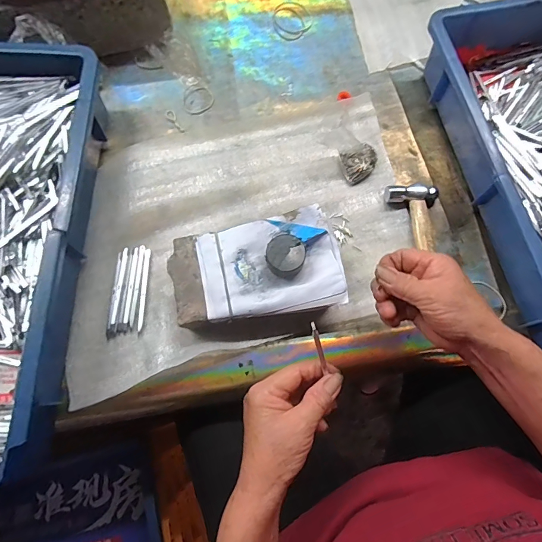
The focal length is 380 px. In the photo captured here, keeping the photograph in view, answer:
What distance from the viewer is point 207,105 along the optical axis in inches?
18.80

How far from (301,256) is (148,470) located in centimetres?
42.2

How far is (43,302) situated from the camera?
13.27 inches

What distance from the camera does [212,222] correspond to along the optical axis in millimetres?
431

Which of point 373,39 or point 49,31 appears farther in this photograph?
point 373,39

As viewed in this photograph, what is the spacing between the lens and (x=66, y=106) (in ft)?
1.379

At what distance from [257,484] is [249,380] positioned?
0.125 m

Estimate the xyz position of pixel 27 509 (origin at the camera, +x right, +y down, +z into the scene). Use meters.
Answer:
(-0.356, 0.351, 0.572)

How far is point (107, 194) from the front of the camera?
0.425 m

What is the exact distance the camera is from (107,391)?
1.234ft

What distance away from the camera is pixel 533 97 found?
45.9cm

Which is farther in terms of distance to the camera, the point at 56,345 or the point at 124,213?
the point at 124,213

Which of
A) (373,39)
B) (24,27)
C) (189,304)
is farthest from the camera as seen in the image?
(373,39)

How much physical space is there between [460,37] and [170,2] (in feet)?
1.247

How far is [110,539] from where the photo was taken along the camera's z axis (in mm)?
565

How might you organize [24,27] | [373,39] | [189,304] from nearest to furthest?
[189,304] → [24,27] → [373,39]

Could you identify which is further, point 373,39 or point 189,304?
point 373,39

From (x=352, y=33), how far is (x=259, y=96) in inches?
6.24

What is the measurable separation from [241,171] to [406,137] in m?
0.210

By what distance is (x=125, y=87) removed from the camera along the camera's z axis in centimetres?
48.6

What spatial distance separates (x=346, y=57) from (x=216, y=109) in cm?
18.9

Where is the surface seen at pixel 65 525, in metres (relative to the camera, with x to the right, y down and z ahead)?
(-0.301, 0.375, 0.571)

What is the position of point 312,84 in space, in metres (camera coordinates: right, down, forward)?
(0.054, -0.239, 0.488)
